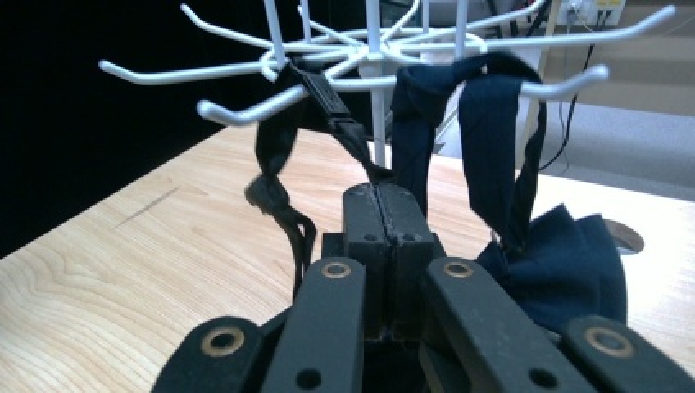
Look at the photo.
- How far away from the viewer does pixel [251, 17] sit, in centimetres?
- Roughly 127.0 cm from the viewpoint.
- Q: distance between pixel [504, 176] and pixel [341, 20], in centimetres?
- Close to 126.9 cm.
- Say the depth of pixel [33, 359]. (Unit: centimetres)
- Its depth is about 28.0 cm.
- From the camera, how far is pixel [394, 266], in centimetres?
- 8.0 cm.
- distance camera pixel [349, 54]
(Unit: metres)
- The camera is 0.156 m from pixel [349, 54].
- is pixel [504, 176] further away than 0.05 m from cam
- yes
